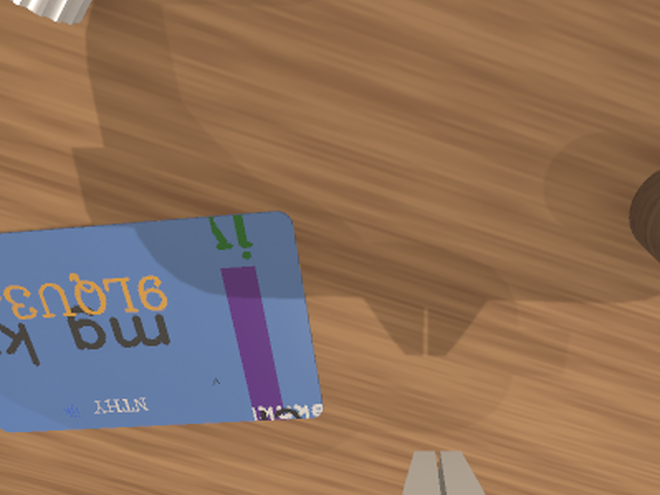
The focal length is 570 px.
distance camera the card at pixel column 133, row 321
Somewhere near 13.7 centimeters.

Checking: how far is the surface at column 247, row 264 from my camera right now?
Roughly 12.7 centimeters.

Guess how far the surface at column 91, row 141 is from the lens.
Around 12.2 centimeters.

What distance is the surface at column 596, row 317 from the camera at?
It's 12.3 centimeters away.

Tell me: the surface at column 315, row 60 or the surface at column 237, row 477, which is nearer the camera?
The surface at column 315, row 60, by the look of it.

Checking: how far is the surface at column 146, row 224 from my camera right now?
Roughly 12.7 centimeters from the viewpoint.

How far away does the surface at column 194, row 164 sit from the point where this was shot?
Around 12.1 centimeters.

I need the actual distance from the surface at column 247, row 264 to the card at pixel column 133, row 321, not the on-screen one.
approx 3.2 centimeters

